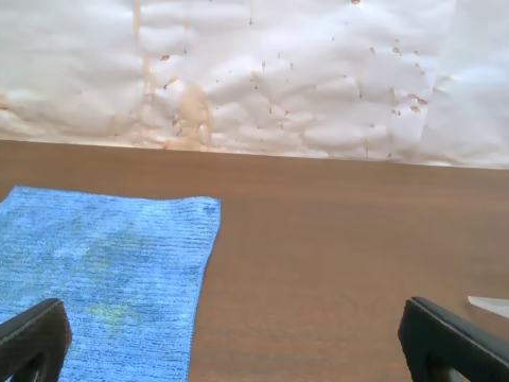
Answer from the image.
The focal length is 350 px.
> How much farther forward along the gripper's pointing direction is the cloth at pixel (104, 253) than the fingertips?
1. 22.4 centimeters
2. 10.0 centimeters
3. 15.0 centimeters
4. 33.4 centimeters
1.
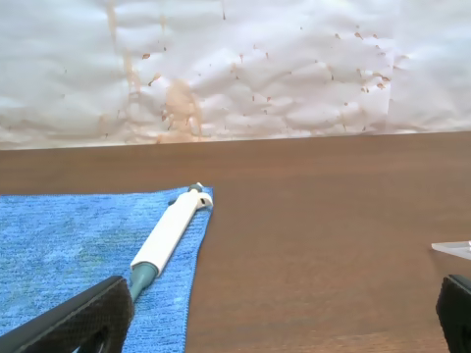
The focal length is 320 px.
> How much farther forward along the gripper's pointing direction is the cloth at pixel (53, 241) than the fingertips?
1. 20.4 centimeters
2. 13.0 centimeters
1.
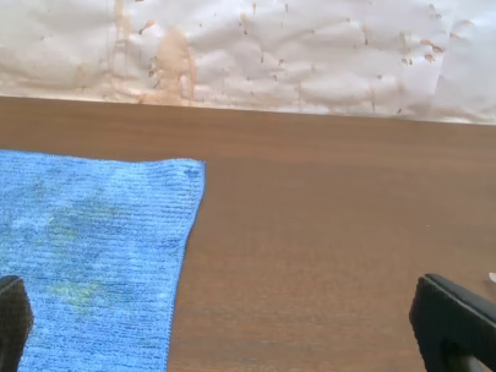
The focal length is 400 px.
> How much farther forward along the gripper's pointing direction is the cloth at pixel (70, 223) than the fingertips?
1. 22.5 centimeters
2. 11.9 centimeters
1.
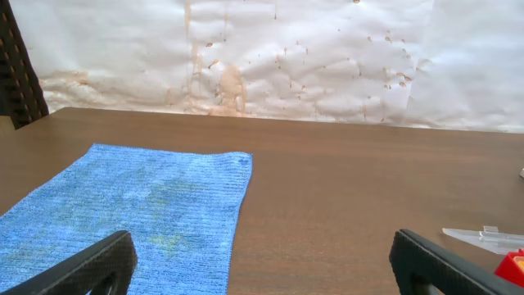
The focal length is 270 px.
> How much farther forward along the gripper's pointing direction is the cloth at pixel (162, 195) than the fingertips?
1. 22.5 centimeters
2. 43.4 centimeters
1.
